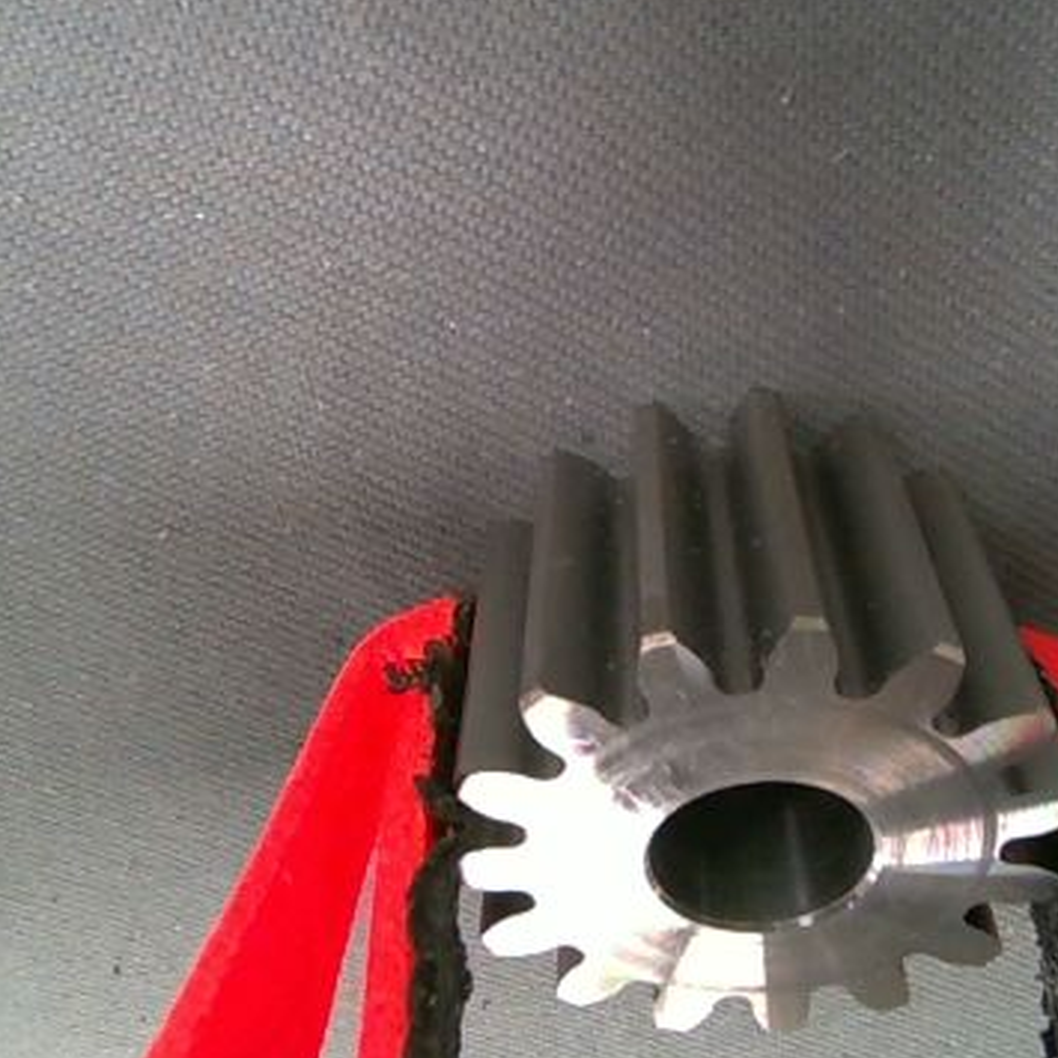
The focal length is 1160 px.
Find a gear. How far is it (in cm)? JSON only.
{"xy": [761, 731], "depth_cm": 7.0}
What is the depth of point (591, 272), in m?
0.081
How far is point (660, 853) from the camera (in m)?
0.078
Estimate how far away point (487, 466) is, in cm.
8.9
